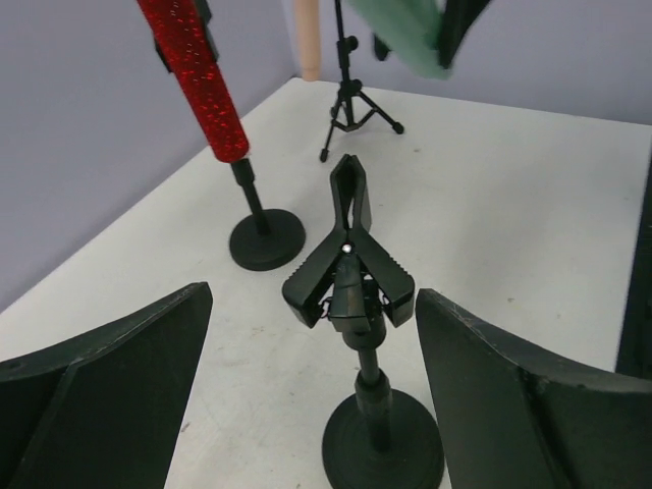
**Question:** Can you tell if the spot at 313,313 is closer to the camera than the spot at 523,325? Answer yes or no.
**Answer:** yes

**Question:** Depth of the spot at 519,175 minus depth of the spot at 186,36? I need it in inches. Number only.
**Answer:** 10.8

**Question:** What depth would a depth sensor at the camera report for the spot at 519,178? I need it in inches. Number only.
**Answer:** 22.9

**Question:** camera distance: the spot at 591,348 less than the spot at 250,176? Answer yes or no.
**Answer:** yes

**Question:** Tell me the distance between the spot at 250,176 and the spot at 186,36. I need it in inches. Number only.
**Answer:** 7.3

